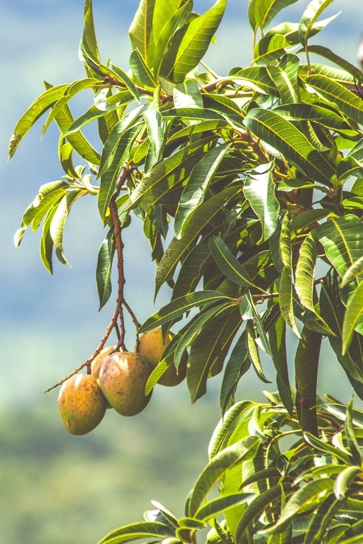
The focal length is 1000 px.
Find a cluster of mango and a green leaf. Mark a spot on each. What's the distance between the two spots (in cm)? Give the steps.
Cluster of mango: at (116, 383), depth ~ 150.3 cm
Green leaf: at (286, 276), depth ~ 129.2 cm
Difference across the image ~ 28.4 cm
Depth difference = 150.3 - 129.2 = 21.1 cm
Straight-line distance = sqrt(difference across the image**2 + depth difference**2) = sqrt(28.4**2 + 21.1**2) = 35.4 cm
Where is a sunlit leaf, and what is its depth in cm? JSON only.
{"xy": [192, 232], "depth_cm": 148.2}
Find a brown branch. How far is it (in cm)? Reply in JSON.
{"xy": [121, 288], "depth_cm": 156.9}
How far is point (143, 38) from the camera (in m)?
1.503
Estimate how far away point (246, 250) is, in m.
1.571
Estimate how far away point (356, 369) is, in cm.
136.0
